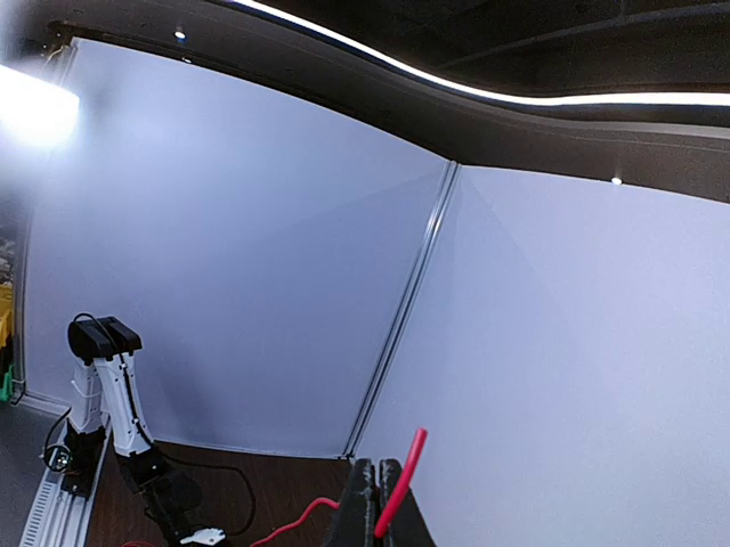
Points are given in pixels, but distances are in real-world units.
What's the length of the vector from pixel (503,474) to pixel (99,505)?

834 mm

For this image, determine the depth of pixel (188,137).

763 mm

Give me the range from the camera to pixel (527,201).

774 mm

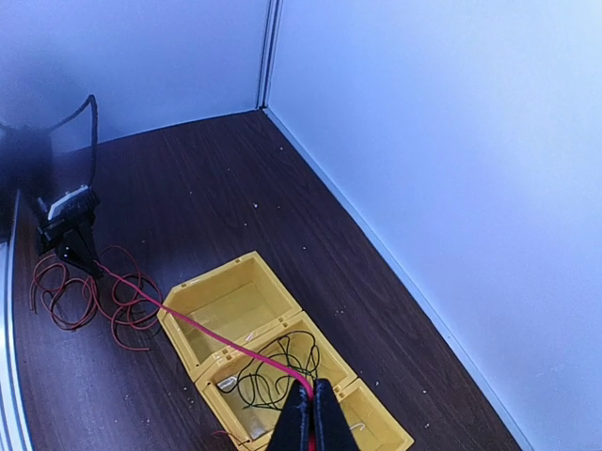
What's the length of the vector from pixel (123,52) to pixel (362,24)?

559 mm

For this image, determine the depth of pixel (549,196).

335 mm

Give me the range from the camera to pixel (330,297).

545 mm

